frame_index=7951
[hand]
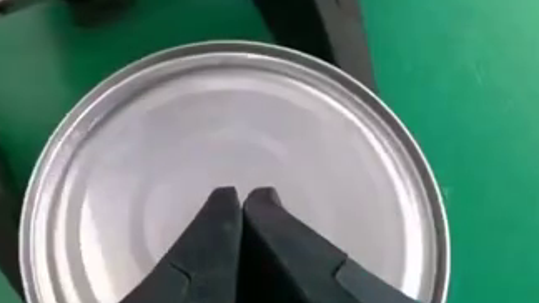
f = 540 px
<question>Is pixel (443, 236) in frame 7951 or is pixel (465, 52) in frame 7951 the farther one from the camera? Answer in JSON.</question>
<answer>{"result": "pixel (465, 52) in frame 7951"}</answer>
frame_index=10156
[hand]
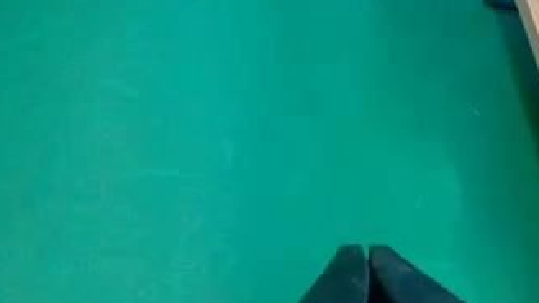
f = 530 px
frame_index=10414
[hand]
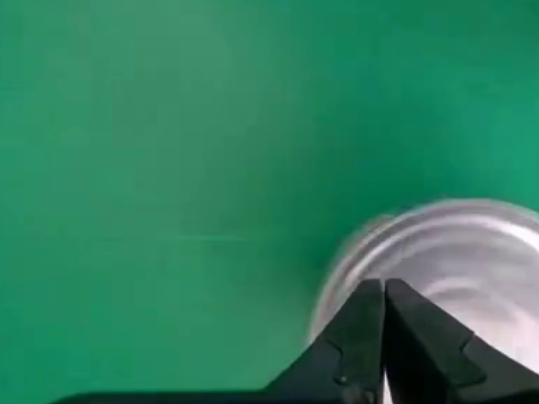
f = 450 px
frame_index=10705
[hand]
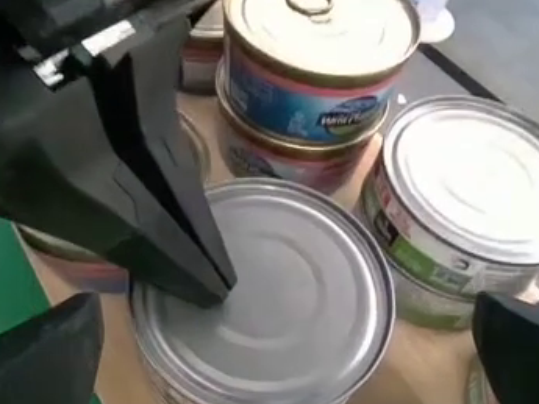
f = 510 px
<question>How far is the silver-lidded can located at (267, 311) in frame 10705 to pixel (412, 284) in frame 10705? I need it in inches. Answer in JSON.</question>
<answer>{"result_in": 3.1}</answer>
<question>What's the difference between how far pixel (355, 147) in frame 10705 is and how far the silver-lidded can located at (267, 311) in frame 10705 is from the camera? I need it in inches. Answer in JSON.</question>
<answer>{"result_in": 3.2}</answer>
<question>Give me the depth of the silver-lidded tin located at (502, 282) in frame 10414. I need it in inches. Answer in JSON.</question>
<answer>{"result_in": 5.5}</answer>
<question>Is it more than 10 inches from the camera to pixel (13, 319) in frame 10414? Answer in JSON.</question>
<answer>{"result": false}</answer>
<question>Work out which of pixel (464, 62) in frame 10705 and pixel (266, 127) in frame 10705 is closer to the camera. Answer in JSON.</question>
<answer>{"result": "pixel (266, 127) in frame 10705"}</answer>
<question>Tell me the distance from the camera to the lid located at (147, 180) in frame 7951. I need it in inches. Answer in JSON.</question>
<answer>{"result_in": 4.6}</answer>
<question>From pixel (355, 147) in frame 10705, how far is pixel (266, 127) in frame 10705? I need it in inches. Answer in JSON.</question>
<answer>{"result_in": 1.7}</answer>
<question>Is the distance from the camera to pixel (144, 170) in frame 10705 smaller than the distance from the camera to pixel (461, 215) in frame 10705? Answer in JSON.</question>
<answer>{"result": true}</answer>
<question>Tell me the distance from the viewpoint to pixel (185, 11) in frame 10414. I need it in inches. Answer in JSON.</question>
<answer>{"result_in": 5.8}</answer>
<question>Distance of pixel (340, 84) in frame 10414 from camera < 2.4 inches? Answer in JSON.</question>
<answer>{"result": false}</answer>
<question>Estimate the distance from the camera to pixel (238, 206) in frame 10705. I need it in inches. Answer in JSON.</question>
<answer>{"result_in": 7.1}</answer>
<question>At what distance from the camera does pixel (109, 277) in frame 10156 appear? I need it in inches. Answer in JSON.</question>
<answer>{"result_in": 10.8}</answer>
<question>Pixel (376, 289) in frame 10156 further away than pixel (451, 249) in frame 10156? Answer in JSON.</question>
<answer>{"result": false}</answer>
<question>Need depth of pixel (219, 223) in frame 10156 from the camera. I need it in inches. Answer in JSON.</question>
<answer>{"result_in": 11.8}</answer>
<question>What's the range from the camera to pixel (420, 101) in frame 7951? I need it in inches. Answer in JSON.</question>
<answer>{"result_in": 6.2}</answer>
